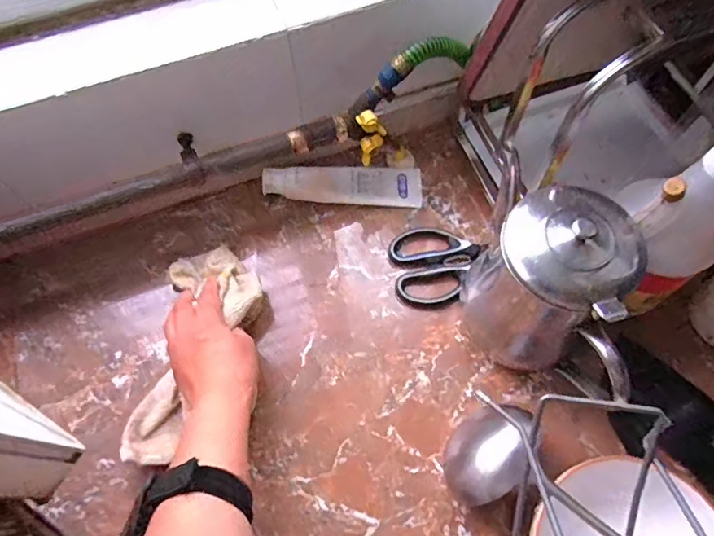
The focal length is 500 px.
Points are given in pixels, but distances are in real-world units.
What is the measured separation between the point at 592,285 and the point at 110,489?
43.4 cm

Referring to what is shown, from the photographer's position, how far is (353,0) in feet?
1.500

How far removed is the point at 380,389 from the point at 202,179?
29.3cm

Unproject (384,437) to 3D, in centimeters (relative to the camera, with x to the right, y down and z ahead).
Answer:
(2.5, 15.4, 46.0)

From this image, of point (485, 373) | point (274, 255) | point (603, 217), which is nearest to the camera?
point (603, 217)

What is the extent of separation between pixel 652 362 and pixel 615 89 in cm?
33.0

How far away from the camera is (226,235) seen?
0.553m

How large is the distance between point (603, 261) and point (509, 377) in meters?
0.173

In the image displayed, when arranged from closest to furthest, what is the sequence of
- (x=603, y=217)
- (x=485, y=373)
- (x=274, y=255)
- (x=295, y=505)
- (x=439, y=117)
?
(x=603, y=217) → (x=295, y=505) → (x=485, y=373) → (x=274, y=255) → (x=439, y=117)

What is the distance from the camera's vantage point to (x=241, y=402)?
0.392 meters

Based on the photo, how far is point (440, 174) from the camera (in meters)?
0.580

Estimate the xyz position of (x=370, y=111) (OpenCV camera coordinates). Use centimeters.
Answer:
(1.2, -15.1, 47.9)

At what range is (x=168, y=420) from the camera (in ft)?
1.519

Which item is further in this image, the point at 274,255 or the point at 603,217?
the point at 274,255

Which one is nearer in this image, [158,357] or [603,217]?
[603,217]

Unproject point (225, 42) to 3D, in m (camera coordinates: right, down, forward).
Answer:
(-0.119, -0.204, 0.445)

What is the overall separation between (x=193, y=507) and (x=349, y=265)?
0.286m

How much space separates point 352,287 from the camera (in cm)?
52.0

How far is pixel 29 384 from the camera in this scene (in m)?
0.485

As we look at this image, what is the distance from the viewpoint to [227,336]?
1.438ft

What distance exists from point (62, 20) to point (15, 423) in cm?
40.8

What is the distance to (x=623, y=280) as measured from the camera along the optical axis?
0.341 meters
